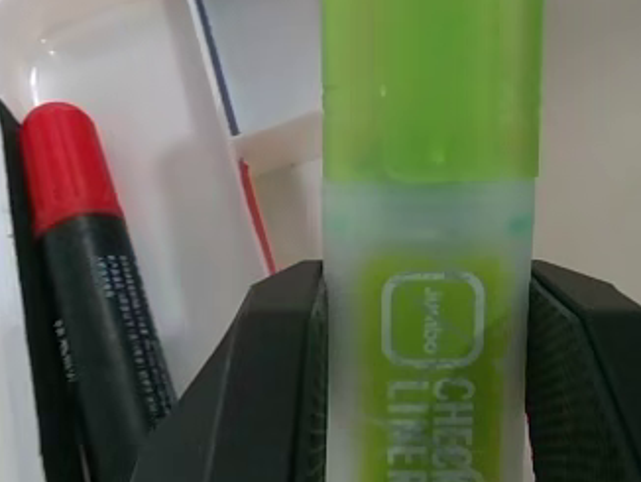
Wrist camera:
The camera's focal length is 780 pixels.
Point [40, 187] has a depth from the camera of 159 mm.
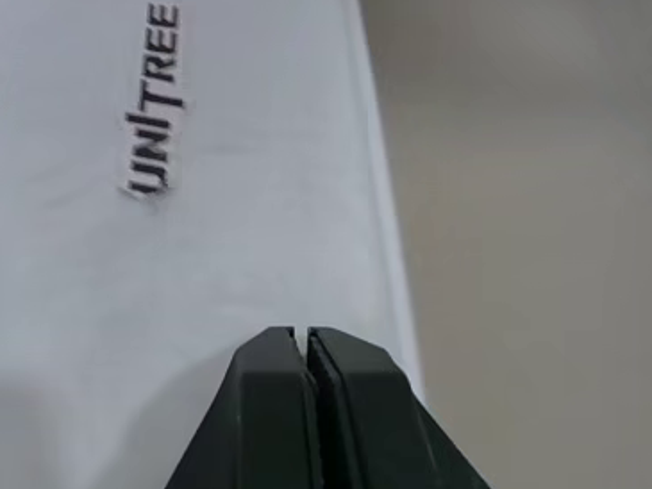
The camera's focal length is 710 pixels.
Point [329, 218] has a depth from the camera of 117 mm.
